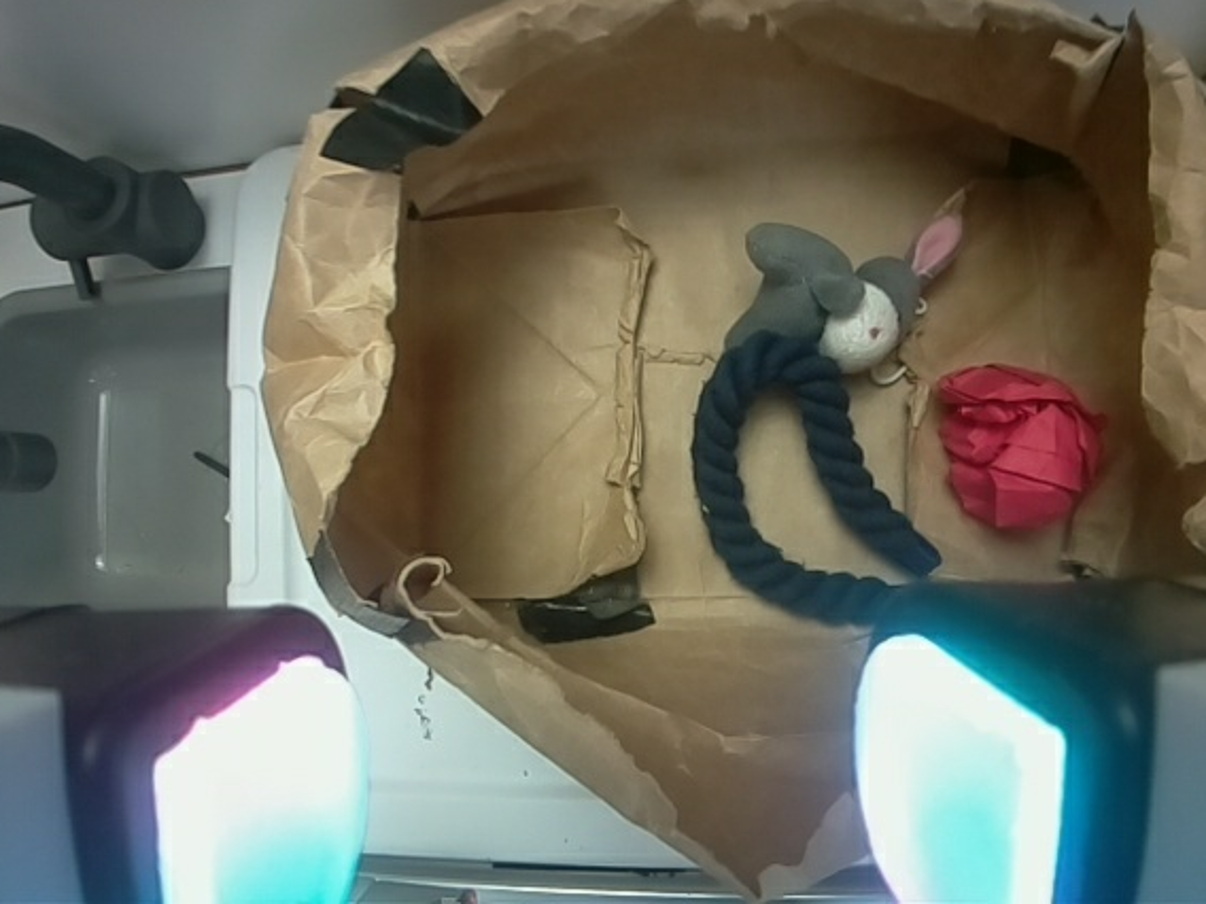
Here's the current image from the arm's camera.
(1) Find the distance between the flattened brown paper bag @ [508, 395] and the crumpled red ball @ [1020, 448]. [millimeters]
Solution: I get 178 millimeters.
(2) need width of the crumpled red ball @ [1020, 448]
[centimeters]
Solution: 4.8 centimeters or so.
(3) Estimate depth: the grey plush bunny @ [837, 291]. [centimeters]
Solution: I'd estimate 22.4 centimeters.
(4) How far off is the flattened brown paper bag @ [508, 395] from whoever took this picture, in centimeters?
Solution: I'd estimate 27.7 centimeters.
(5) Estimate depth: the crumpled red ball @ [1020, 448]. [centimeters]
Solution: The depth is 21.1 centimeters.
